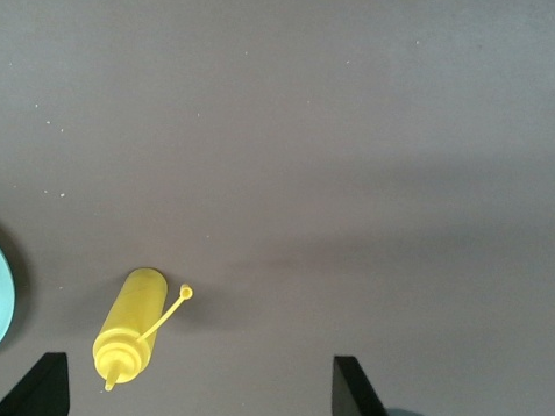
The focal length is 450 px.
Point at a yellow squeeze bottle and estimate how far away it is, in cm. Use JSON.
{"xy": [123, 344], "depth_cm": 36.2}
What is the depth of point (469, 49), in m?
0.45
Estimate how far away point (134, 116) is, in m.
0.46
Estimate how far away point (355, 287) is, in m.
0.51
